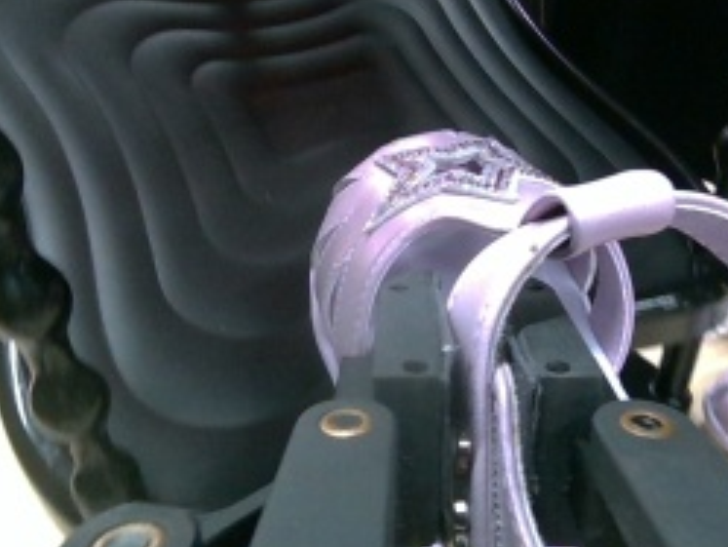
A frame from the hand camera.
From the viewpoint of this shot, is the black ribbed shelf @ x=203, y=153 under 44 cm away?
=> yes
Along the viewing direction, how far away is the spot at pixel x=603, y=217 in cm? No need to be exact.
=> Somewhere near 9 cm.
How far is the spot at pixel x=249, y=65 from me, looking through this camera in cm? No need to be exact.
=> The spot at pixel x=249, y=65 sits about 29 cm away.
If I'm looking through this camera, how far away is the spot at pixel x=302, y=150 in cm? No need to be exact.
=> Roughly 27 cm.
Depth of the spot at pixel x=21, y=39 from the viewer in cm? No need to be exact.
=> About 26 cm.
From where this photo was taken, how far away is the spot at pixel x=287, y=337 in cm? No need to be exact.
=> 21 cm.
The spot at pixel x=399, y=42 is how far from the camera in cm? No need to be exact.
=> It's 31 cm away.
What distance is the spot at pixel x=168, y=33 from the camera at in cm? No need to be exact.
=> Around 28 cm.
